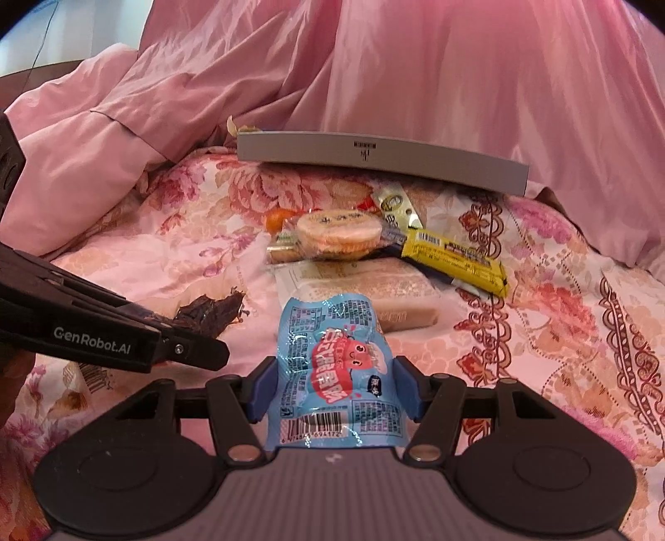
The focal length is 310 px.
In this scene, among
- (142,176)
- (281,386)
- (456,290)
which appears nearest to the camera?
(281,386)

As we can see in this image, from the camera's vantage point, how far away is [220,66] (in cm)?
46.8

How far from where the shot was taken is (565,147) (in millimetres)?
415

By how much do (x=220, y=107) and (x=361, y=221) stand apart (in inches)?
14.47

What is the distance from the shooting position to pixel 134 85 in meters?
0.481

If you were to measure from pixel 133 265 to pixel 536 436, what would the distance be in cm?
33.9

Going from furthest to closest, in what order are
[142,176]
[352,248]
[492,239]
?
[142,176] > [492,239] > [352,248]

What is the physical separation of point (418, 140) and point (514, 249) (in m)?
0.314

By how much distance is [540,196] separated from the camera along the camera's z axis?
13.19 inches

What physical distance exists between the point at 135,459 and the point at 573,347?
0.292 meters

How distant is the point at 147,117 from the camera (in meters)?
0.350

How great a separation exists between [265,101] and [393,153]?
14.33 inches

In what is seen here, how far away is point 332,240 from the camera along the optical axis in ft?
0.780

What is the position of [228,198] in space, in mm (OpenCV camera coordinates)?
(-143, -122, 382)

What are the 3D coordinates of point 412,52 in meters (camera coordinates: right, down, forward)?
(0.136, -0.418, 0.411)

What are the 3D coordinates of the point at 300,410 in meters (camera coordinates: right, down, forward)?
(-0.014, 0.047, 0.114)

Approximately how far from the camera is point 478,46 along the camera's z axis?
0.400 metres

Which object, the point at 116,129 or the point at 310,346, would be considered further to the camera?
the point at 116,129

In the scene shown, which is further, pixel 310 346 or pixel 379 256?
pixel 379 256

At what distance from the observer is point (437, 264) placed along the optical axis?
0.859 feet

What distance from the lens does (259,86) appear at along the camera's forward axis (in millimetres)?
479

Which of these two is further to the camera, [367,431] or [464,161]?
[464,161]

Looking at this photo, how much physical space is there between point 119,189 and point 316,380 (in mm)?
409
